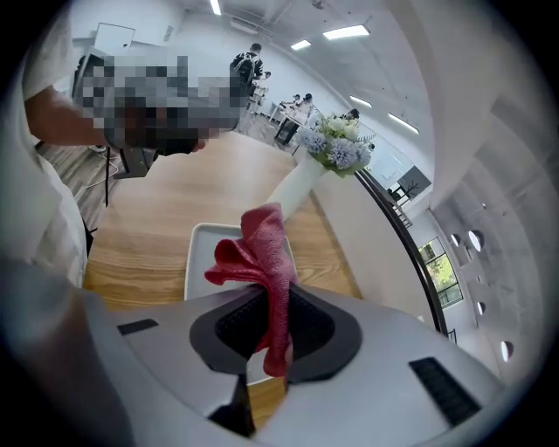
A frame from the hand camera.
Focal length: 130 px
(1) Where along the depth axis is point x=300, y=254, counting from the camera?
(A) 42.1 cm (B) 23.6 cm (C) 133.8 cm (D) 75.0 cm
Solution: A
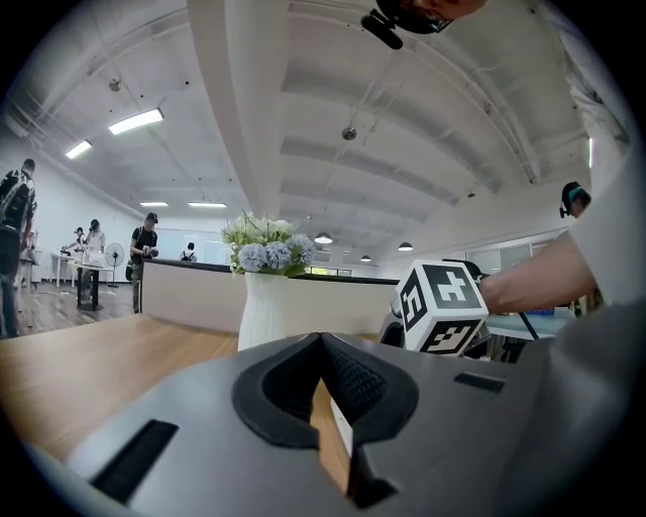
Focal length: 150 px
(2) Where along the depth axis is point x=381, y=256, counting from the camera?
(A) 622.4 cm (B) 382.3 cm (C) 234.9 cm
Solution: A
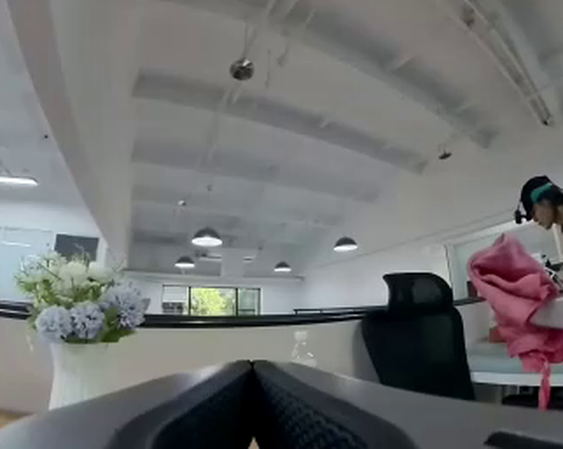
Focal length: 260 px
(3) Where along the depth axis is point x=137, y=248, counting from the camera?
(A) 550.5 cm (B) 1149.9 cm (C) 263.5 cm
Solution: A
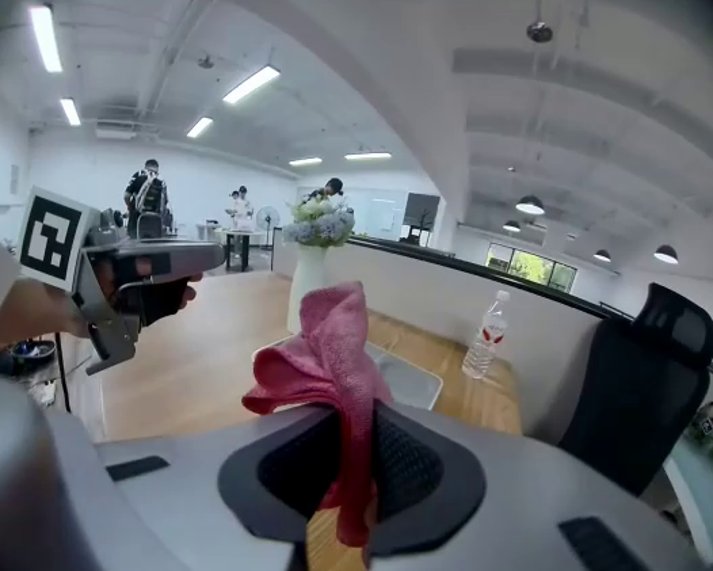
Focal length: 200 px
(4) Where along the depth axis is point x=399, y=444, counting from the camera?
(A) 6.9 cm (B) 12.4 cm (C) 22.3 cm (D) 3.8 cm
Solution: A
